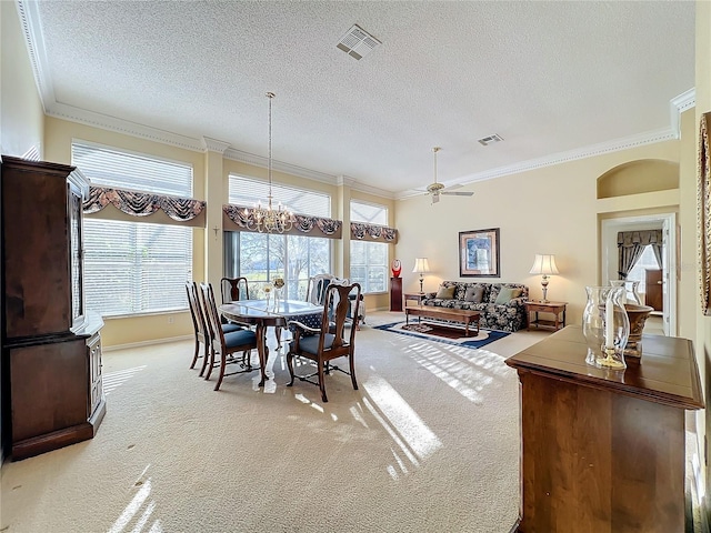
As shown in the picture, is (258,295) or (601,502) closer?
(601,502)

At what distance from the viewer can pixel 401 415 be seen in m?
2.60

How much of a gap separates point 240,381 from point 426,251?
5.81 m

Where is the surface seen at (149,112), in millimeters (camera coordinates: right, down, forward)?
(-2757, -2059, 4227)

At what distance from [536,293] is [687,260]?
9.56ft

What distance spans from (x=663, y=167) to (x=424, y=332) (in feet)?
15.4

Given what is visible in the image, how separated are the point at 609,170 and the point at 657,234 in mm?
4166

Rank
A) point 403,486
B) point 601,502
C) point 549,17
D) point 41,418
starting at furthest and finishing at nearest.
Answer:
point 549,17, point 41,418, point 403,486, point 601,502

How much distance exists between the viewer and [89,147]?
4348mm

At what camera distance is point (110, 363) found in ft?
12.9

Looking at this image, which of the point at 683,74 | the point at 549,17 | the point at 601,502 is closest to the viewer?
the point at 601,502

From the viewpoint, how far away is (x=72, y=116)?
4.15 metres

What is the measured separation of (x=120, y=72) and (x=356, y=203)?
5.23 metres

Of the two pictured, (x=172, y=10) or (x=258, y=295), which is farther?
(x=258, y=295)

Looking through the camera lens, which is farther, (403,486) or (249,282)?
(249,282)

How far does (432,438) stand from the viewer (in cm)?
228

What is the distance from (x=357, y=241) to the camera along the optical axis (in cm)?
804

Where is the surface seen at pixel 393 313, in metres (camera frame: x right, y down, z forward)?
(0.97, 1.20, 8.02)

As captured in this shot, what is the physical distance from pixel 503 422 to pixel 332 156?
4.98 meters

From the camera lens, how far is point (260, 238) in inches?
239

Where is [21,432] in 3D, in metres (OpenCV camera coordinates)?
(-2.20, 1.09, 2.08)

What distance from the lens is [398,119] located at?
14.3ft

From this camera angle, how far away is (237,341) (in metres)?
3.31
